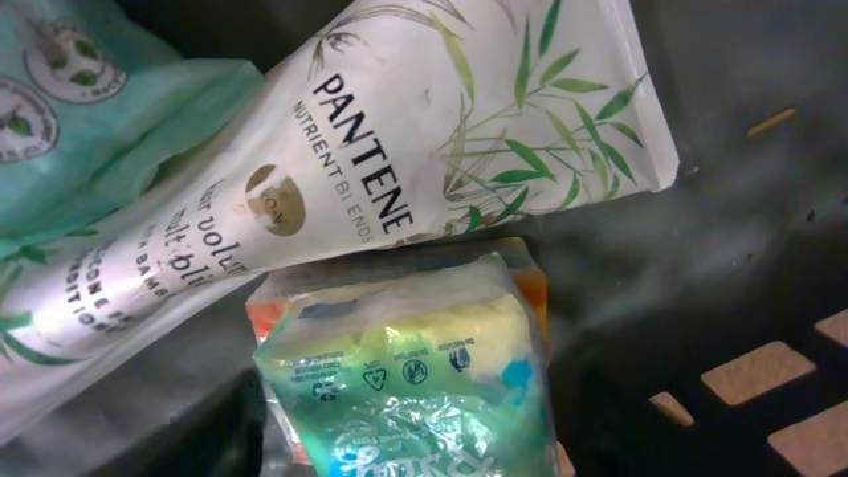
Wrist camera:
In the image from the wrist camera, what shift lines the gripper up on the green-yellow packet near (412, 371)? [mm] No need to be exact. left 1 / up 19
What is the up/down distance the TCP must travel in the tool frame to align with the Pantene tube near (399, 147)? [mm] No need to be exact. up 54
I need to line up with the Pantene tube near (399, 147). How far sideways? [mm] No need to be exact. left 4
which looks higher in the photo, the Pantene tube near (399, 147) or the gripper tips the Pantene tube near (399, 147)
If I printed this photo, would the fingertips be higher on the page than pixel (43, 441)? yes
